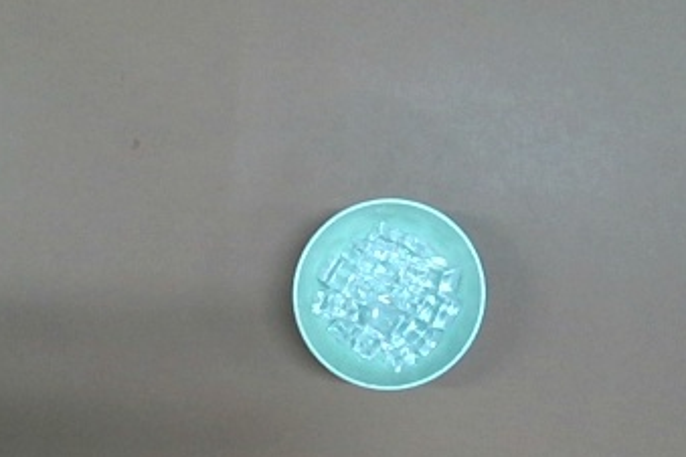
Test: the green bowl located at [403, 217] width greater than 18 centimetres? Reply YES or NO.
NO
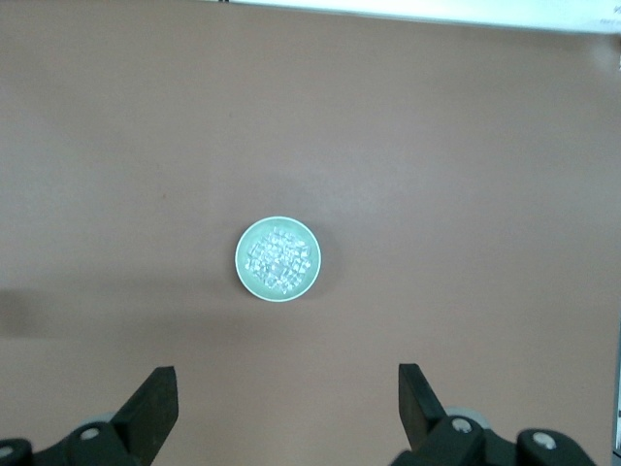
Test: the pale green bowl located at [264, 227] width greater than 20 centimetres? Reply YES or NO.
NO
